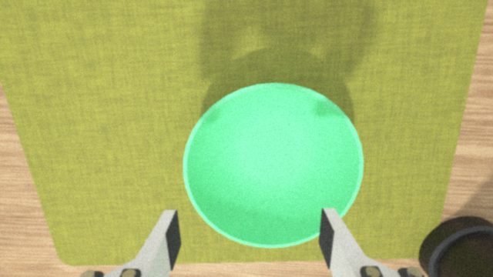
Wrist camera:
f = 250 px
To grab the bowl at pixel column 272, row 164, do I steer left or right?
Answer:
Going by the photo, right.
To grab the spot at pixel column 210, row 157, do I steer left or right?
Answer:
Going by the photo, left.
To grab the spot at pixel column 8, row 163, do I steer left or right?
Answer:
Going by the photo, left.
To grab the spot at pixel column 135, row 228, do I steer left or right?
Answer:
Going by the photo, left.
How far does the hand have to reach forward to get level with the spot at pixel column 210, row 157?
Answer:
Approximately 10.4 cm.
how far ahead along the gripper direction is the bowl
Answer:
11.8 cm or so.
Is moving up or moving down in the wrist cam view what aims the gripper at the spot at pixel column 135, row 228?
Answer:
Down, in the image.
